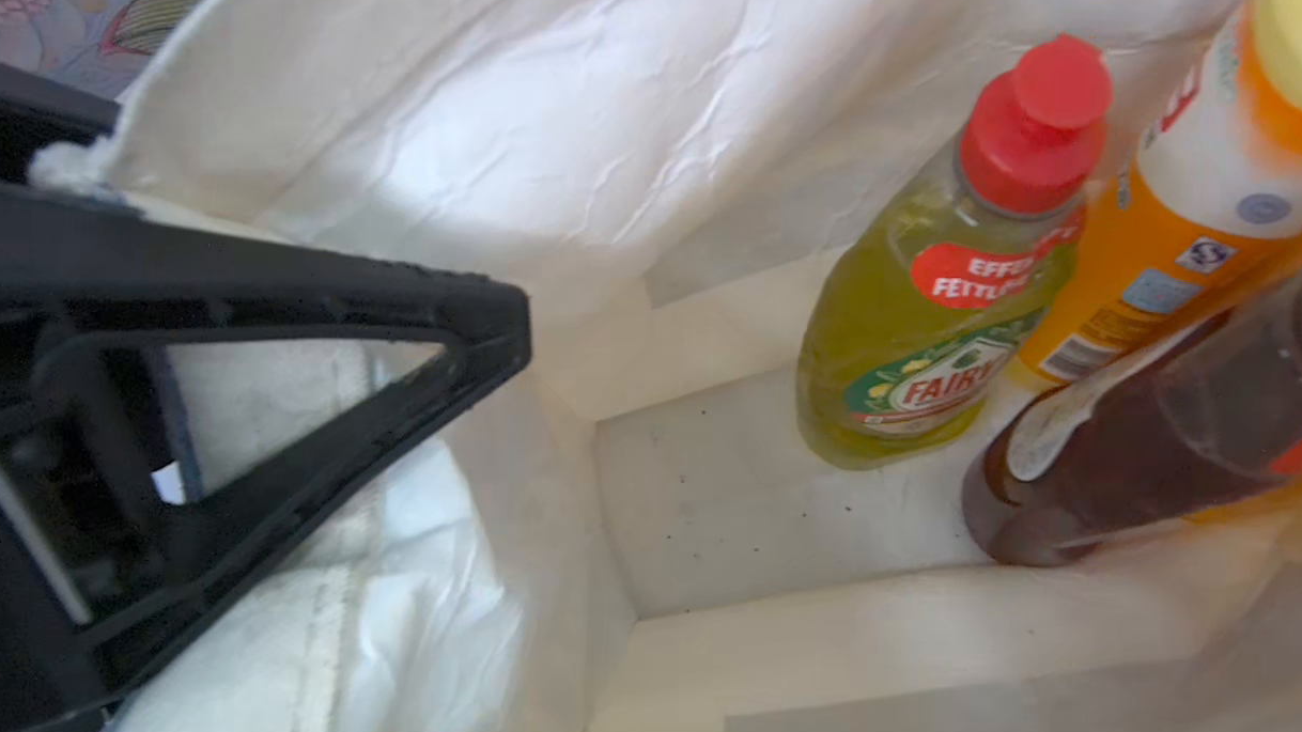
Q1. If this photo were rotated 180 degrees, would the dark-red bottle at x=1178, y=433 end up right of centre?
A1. no

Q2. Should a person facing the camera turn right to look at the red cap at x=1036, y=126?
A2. no

